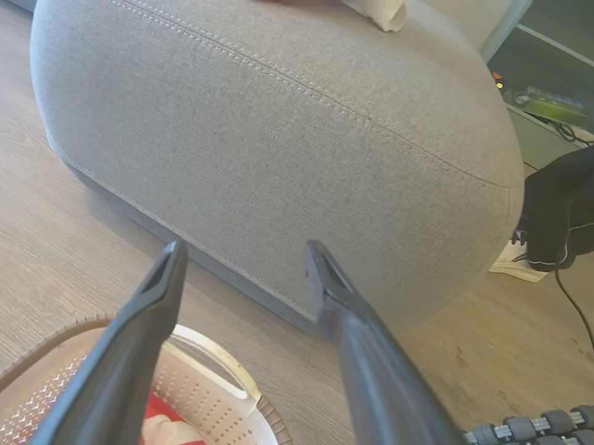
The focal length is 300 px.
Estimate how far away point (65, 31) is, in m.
0.311
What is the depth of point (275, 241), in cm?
32.3
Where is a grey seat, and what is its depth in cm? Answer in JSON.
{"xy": [282, 136], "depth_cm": 26.7}
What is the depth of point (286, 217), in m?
0.299
